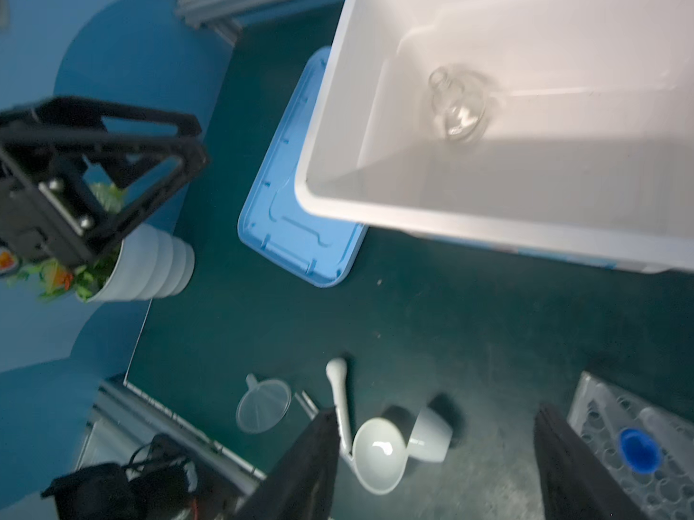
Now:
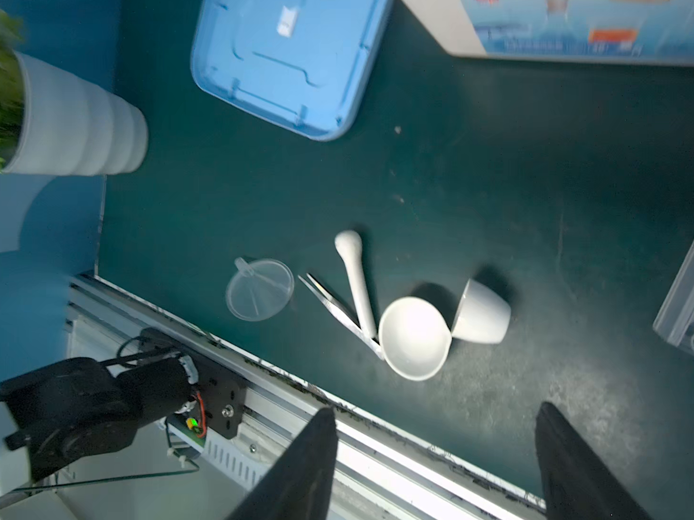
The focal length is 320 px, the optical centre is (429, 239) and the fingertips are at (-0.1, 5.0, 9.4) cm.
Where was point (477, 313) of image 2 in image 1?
[427, 435]
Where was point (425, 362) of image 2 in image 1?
[387, 478]
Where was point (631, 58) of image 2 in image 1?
[523, 254]
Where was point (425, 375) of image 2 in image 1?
[386, 489]
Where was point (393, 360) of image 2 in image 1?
[362, 474]
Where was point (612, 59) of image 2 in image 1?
[516, 252]
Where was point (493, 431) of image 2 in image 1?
out of view
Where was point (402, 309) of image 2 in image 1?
[371, 428]
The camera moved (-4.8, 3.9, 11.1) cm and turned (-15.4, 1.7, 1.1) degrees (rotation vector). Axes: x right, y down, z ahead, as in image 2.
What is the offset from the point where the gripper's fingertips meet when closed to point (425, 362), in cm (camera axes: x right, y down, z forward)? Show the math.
Same point in image 1: (387, 478)
Lens distortion: small
Without the rotation = (387, 478) rotated by (15.4, -1.7, -1.1) degrees = (387, 365)
Shift in x = 387 - 425 = -38 px
Pixels from centre = 387 - 429 = -42 px
Depth = (focal length × move right - pixels from centre × move ahead) / shift = (320 × (-4.8) - (-42) × 11.1) / (-38) = (-1536 - (-466.2)) / (-38) = -1069.8 / (-38) = 28.2 cm
Right of the camera ≈ -0.4 cm
Down from the camera ≈ 10.2 cm
From the fingertips = (right, down, depth) - fingertips = (-0.4, 10.2, 28.2) - (-0.1, 5.0, 9.4) = (-0.3, 5.2, 18.8) cm
Would closing now pinch that exact spot? no
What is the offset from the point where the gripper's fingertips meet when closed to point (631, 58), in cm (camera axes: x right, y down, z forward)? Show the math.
Same point in image 1: (523, 254)
Lens distortion: small
Without the rotation = (523, 254) rotated by (15.4, -1.7, -1.1) degrees = (514, 165)
Shift in x = 514 - 631 = -117 px
Pixels from centre = 514 - 429 = 85 px
Depth = (focal length × move right - pixels from centre × move ahead) / shift = (320 × (-4.8) - 85 × 11.1) / (-117) = (-1536 - 943.5) / (-117) = -2479.5 / (-117) = 21.2 cm
Right of the camera ≈ 13.4 cm
Down from the camera ≈ -11.2 cm
From the fingertips = (right, down, depth) - fingertips = (13.4, -11.2, 21.2) - (-0.1, 5.0, 9.4) = (13.5, -16.2, 11.8) cm
Would closing now pinch that exact spot? no
